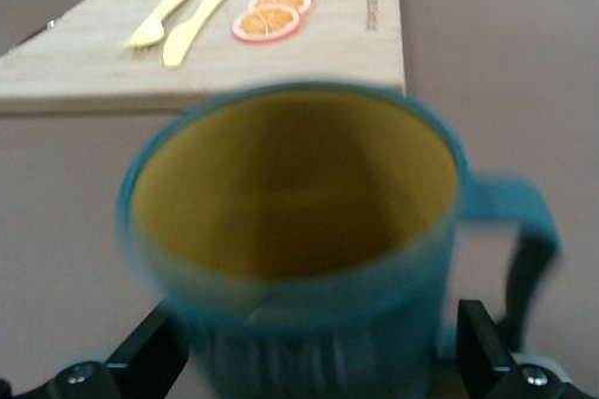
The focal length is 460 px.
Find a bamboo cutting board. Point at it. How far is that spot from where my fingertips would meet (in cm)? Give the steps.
Where the fingertips would meet: at (322, 325), depth ~ 16.4 cm
Bamboo cutting board: at (76, 67), depth ~ 34.9 cm
Ahead = object depth - fingertip depth = 34.9 - 16.4 = 18.5 cm
Right of the fingertips ~ -20.1 cm
Down from the fingertips ~ -12.7 cm
Total distance = sqrt(ahead**2 + right**2 + down**2) = sqrt(18.5**2 + (-20.1)**2 + (-12.7)**2) = 30.1 cm
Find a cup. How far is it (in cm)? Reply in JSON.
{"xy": [288, 215], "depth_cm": 15.2}
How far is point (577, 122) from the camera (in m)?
0.276
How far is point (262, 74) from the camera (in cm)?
31.9
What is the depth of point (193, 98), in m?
0.311
